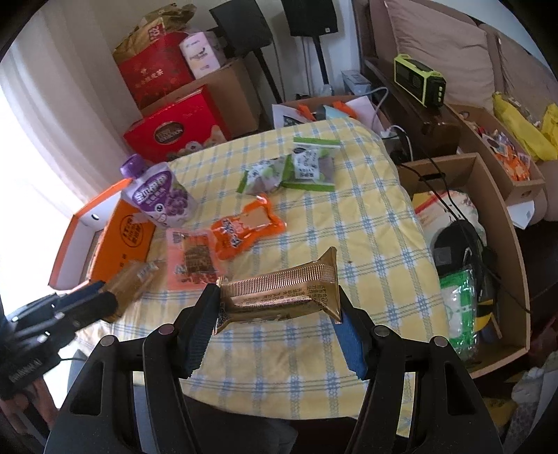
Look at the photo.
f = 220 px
Which has more distance from the camera: the tabletop near (366, 224) or the point at (147, 211)?
the point at (147, 211)
How far apart, point to point, are the orange packet near (246, 227) and the pink packet near (192, 262)? Use centimetres.
6.9 cm
How much is the distance from the point at (118, 224) to the tabletop near (366, 224)? Use centimetres.
29.4 cm
Can you see whether the orange packet near (246, 227) or the point at (105, 130) is farther from the camera?
the point at (105, 130)
